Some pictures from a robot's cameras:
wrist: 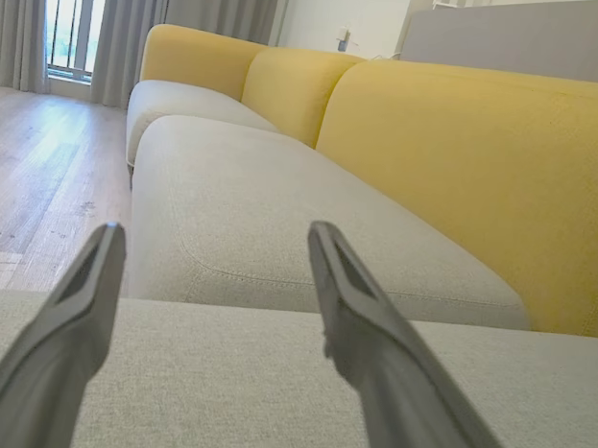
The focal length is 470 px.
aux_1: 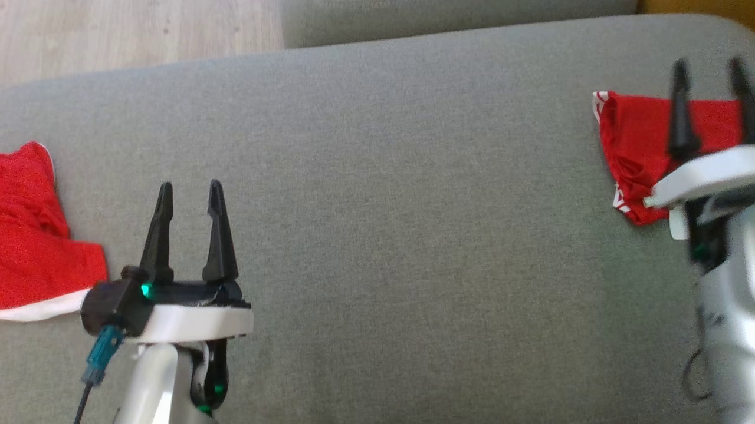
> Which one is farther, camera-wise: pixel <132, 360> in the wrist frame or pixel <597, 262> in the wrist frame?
Pixel <597, 262> in the wrist frame.
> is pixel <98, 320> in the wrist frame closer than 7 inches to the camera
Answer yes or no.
Yes.
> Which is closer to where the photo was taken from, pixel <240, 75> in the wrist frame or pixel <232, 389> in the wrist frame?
Pixel <232, 389> in the wrist frame.
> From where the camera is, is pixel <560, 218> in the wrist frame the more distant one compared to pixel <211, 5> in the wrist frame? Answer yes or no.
No.
